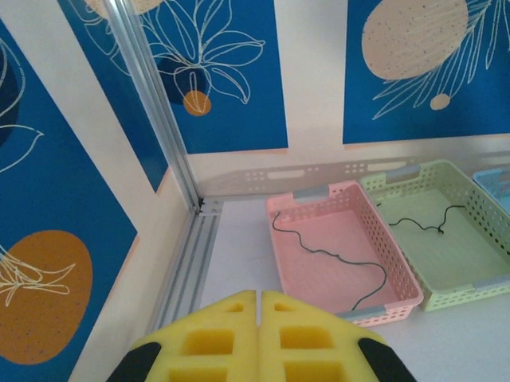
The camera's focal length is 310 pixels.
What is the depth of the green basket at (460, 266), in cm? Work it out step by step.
Real span ≈ 29.0 cm
Opposite edges: (418, 165), (482, 297)
Span in the image = √((482 - 418)² + (297 - 165)²) = 147 px
Depth = focal length × real span / span in the image = 310 × 29.0 / 147 = 61.2 cm
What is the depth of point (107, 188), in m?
0.52
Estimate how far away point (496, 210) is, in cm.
57.8
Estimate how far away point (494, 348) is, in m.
0.48
